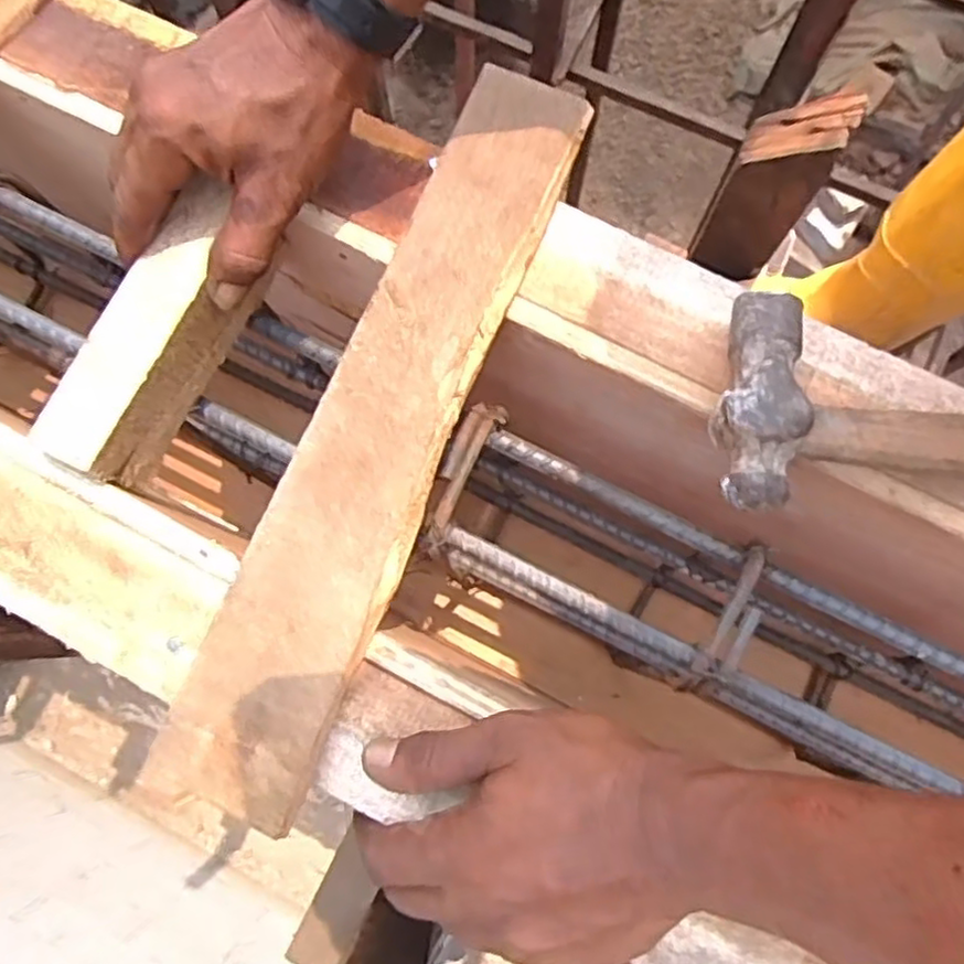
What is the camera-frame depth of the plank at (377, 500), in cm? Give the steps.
Opposite edges: (533, 82), (212, 808)
True span across the line of sight ≈ 35.2 cm
Span in the image = √((533 − 212)² + (808 − 82)²) = 794 px
Focal length ≈ 750 px
Depth = focal length × true span ÷ span in the image = 750 × 35.2 ÷ 794 = 33.2 cm
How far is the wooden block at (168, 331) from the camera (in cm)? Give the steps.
Opposite edges: (229, 188), (58, 463)
True span across the line of sight ≈ 15.8 cm
Span in the image = √((229 − 58)² + (463 − 188)²) = 324 px
Depth = focal length × true span ÷ span in the image = 750 × 15.8 ÷ 324 = 36.6 cm
